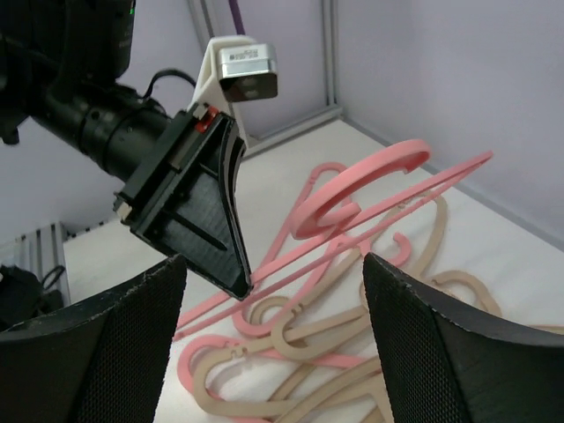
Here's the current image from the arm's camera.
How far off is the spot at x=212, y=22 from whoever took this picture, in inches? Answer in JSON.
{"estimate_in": 24.6}
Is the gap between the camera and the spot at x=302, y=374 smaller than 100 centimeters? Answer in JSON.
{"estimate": true}
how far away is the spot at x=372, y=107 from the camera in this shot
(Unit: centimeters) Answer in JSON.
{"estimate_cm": 82.1}
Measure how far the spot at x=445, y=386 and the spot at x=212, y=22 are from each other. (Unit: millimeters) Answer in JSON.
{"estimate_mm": 690}
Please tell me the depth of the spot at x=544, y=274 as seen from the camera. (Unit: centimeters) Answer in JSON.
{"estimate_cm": 50.3}
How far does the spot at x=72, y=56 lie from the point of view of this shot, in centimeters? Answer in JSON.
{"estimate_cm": 21.0}
